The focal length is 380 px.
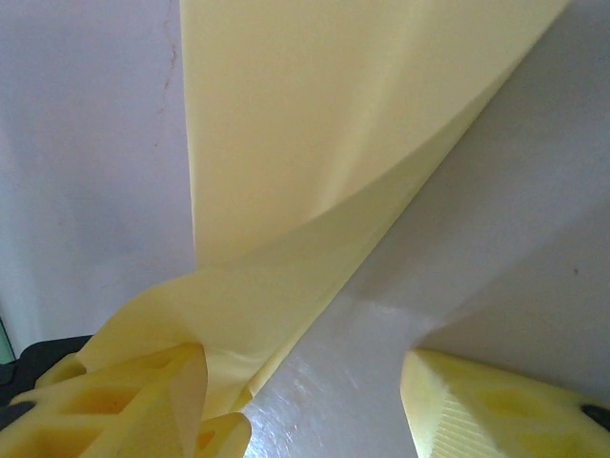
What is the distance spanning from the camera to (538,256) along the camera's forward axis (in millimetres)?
67

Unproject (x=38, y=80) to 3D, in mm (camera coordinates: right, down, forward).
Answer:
(-120, -67, 168)

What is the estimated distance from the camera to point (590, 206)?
0.198 feet

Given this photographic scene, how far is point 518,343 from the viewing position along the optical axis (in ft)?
0.243

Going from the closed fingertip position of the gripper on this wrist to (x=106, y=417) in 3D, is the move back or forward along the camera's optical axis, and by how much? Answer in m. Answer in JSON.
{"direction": "back", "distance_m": 0.034}

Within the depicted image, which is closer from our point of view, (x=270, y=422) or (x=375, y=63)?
(x=375, y=63)

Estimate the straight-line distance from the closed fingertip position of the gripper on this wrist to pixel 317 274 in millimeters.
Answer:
22

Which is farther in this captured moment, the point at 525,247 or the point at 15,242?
the point at 15,242

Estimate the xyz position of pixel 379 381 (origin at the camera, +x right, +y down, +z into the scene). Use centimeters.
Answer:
(2.0, 4.0, 9.9)

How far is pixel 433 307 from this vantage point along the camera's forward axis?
8.3 cm

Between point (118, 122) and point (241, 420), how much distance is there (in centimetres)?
11.3

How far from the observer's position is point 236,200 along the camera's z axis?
0.111 meters

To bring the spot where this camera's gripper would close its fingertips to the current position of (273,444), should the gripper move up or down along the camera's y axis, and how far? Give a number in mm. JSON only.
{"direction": "down", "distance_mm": 47}

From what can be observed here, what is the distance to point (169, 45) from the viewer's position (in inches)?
4.30

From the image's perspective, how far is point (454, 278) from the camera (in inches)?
3.07

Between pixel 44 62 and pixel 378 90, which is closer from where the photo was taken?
pixel 378 90

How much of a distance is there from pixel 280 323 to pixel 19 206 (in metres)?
0.224

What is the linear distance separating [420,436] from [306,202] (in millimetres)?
61

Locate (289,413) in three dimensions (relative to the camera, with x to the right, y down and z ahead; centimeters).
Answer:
(-0.5, 6.3, 12.8)

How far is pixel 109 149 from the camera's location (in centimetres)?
14.8

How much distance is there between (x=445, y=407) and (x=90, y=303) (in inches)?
8.17

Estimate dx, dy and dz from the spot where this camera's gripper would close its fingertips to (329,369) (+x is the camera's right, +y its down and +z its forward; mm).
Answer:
(6, 8, 16)

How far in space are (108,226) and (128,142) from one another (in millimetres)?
50

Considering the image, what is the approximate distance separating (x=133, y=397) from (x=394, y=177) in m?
0.067

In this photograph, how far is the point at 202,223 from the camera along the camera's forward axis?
0.411 ft

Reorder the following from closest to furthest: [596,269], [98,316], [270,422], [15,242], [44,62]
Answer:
[596,269] → [270,422] → [44,62] → [98,316] → [15,242]

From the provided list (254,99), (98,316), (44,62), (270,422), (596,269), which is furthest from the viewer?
(98,316)
